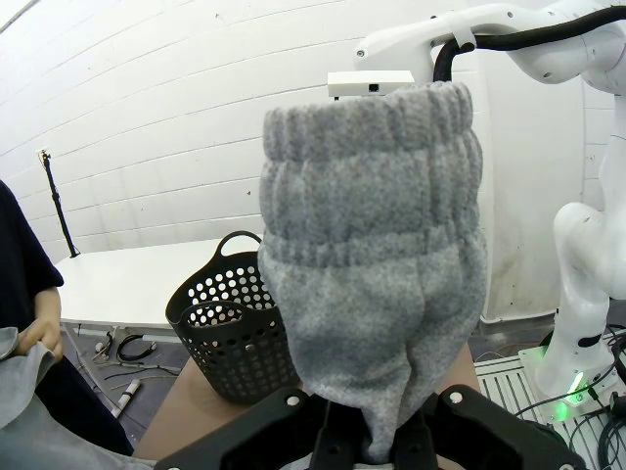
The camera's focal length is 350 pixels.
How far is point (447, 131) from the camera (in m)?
0.069
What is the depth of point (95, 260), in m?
1.437
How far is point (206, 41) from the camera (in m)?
1.487
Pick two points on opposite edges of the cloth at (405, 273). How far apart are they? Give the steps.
Real size ≈ 5.5 cm
Opposite edges: (264, 279), (485, 270)
Size in the image = sqrt((485 - 264)^2 + (279 - 270)^2) = 221 px
